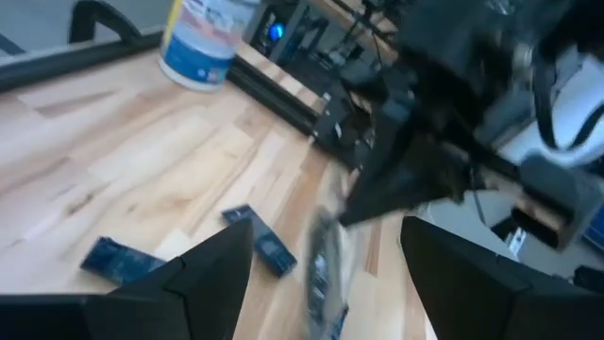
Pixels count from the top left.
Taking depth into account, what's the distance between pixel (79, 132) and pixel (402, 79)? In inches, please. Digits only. 13.6
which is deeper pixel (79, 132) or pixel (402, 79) pixel (79, 132)
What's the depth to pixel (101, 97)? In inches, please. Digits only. 15.3
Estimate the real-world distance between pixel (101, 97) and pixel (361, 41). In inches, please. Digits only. 62.4
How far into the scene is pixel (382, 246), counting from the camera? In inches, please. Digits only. 19.6
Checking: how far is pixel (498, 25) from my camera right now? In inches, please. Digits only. 5.3
